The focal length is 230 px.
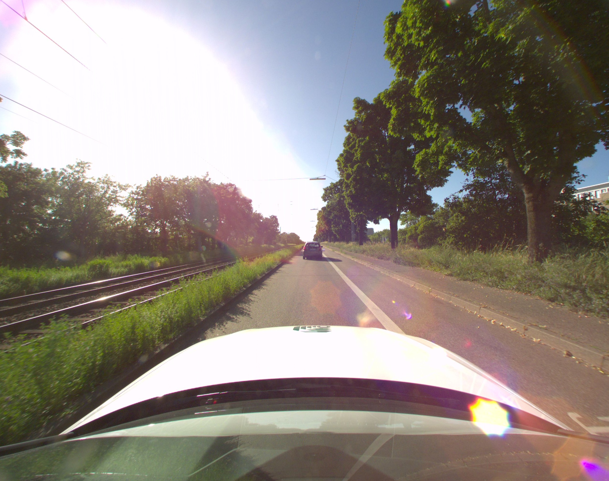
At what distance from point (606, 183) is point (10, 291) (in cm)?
11704

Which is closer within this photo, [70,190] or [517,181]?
[517,181]

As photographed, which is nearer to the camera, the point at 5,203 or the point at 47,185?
the point at 5,203

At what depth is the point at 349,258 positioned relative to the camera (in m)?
19.6

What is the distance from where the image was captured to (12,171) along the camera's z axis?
19.5m

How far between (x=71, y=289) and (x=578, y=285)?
49.5 ft

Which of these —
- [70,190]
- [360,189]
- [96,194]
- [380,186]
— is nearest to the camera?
[380,186]

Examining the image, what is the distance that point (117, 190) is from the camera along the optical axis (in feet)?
81.5

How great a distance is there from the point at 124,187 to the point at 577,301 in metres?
33.6

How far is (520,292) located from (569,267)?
1.37m

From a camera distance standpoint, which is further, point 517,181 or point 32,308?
point 517,181

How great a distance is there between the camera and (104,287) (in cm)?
897

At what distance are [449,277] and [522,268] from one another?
2.06 m

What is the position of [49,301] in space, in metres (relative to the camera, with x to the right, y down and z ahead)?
(-7.26, 1.72, 6.39)

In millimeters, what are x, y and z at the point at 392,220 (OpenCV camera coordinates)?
(6778, -1515, 18339)

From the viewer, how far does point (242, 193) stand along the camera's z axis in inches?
1871

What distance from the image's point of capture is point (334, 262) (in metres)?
15.9

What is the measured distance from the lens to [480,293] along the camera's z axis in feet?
19.3

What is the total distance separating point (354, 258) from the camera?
18.8m

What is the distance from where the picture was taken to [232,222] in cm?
4733

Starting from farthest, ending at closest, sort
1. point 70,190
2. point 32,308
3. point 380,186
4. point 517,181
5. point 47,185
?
point 70,190 → point 47,185 → point 380,186 → point 517,181 → point 32,308

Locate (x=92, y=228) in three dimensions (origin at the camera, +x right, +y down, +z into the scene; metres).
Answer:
(-23.64, -1.15, 24.87)

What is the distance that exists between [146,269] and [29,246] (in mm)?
15399
